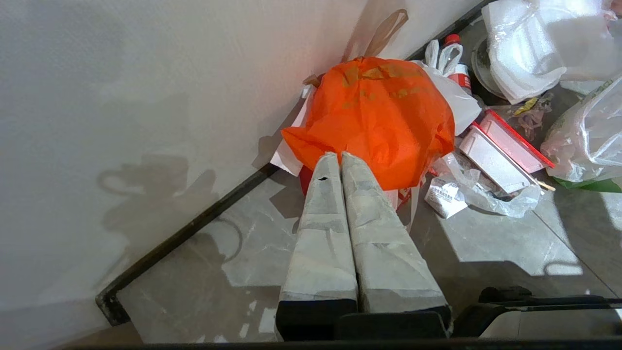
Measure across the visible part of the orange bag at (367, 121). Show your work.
Actual span ~ 19.4 cm
Edges: (322, 78), (422, 174)
Span in pixels = sqrt((422 - 322)**2 + (174 - 78)**2) = 139 px
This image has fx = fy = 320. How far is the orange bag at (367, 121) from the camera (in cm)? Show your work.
Distance = focal length * actual span / span in pixels = 320 * 19.4 / 139 = 44.7 cm
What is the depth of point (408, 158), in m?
0.400
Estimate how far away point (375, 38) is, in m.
0.492
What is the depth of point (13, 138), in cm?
24.7
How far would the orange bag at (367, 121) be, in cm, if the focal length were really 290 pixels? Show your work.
Distance = focal length * actual span / span in pixels = 290 * 19.4 / 139 = 40.5 cm
